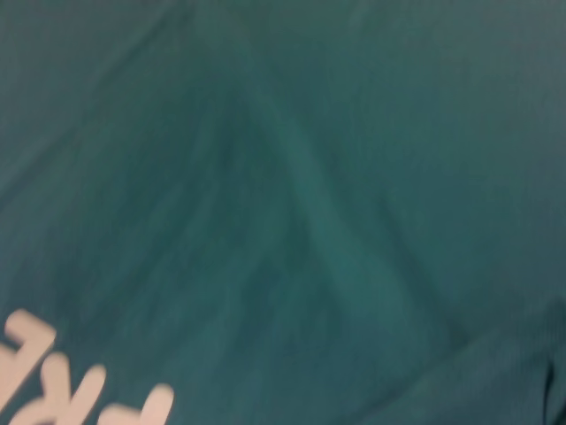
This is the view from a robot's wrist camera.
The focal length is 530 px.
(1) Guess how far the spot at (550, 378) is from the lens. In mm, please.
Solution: Approximately 255 mm.
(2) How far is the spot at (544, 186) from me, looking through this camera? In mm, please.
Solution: Approximately 324 mm.
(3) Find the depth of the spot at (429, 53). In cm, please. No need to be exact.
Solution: Approximately 41 cm.
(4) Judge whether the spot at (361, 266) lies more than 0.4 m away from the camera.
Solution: No.
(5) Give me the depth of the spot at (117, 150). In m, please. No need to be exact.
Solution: Approximately 0.36 m.
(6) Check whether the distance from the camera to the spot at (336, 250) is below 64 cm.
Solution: Yes.
